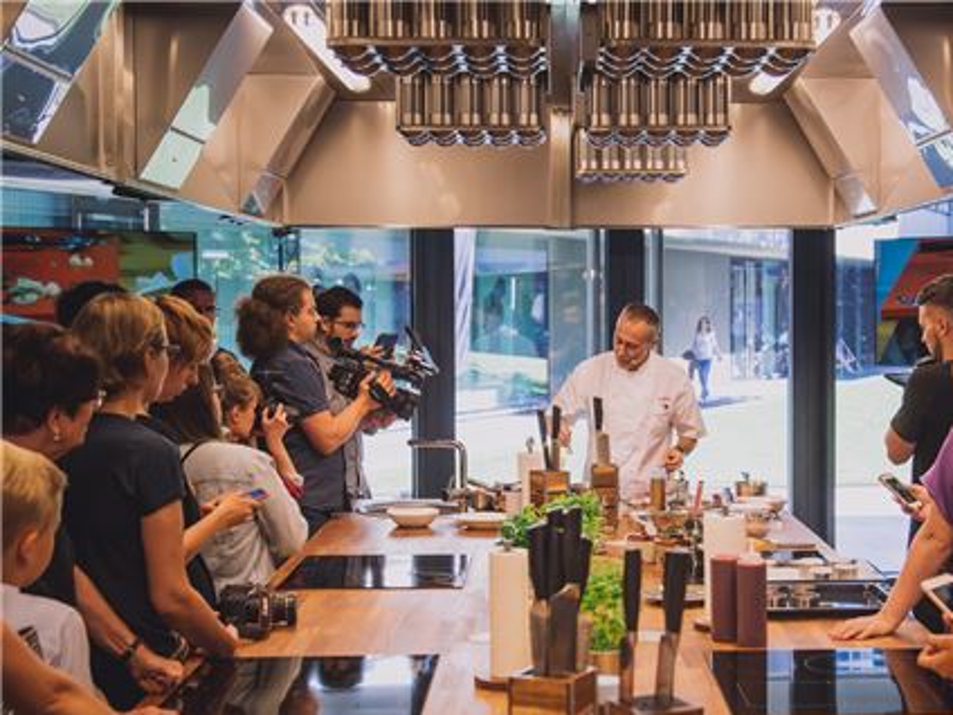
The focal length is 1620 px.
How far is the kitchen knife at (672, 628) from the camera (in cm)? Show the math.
Opposite edges: (678, 550), (666, 707)
True size across the view ≈ 20.4 cm
Size in pixels = √((678 - 666)² + (707 - 550)²) = 157 px
Distance from the camera = focal length · true size / size in pixels = 1620 · 20.4 / 157 = 210.5 cm
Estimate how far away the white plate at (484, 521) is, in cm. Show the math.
Opposite edges: (455, 519), (506, 519)
True size across the view ≈ 17.0 cm
Size in pixels = 506 - 455 = 51 px
Distance from the camera = focal length · true size / size in pixels = 1620 · 17.0 / 51 = 540.0 cm
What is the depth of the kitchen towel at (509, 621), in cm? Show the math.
Opposite edges: (504, 547), (504, 680)
True size across the view ≈ 24.3 cm
Size in pixels = 680 - 547 = 133 px
Distance from the camera = focal length · true size / size in pixels = 1620 · 24.3 / 133 = 296.0 cm
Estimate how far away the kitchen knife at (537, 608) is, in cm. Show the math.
Opposite edges: (538, 524), (537, 674)
True size across the view ≈ 20.9 cm
Size in pixels = √((538 - 537)² + (674 - 524)²) = 150 px
Distance from the camera = focal length · true size / size in pixels = 1620 · 20.9 / 150 = 225.7 cm
